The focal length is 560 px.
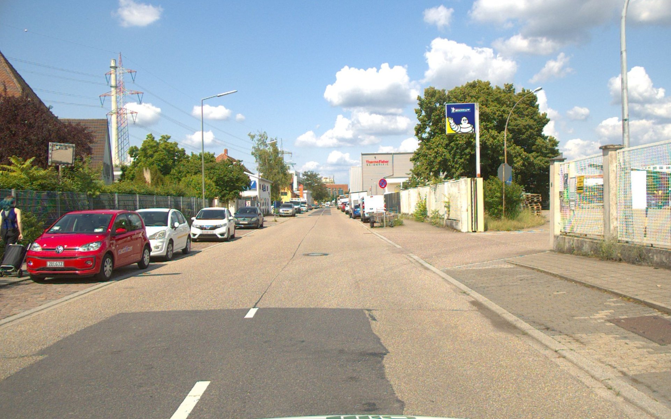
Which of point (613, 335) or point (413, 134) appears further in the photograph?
point (413, 134)

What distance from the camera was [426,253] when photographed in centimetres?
1693

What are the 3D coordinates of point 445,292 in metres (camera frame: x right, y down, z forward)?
(1.94, 1.40, 9.98)

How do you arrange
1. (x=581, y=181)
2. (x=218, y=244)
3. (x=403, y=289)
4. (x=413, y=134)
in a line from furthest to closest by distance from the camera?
(x=413, y=134)
(x=218, y=244)
(x=581, y=181)
(x=403, y=289)

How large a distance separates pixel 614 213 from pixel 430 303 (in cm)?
622

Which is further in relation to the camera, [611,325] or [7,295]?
[7,295]

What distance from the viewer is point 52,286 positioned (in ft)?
38.4

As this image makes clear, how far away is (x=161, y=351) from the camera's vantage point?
611 centimetres

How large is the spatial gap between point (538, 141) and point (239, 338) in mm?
53580

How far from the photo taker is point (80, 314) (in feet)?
28.6

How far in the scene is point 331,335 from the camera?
6800mm

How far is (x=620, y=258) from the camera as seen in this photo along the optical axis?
1224 centimetres

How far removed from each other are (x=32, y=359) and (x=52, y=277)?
245 inches

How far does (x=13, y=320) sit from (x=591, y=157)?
12.7 metres

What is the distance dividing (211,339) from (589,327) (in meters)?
4.62

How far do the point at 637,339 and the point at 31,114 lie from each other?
98.0 ft

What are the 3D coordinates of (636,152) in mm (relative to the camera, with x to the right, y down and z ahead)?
(6315, -1136, 11778)

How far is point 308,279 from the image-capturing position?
11.6 metres

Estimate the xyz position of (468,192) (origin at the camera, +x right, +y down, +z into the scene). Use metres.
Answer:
(6.38, -0.79, 26.98)

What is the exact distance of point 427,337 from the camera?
666 cm

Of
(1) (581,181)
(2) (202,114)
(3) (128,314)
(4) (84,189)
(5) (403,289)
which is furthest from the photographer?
(2) (202,114)

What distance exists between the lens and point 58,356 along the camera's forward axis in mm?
6167

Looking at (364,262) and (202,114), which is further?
(202,114)
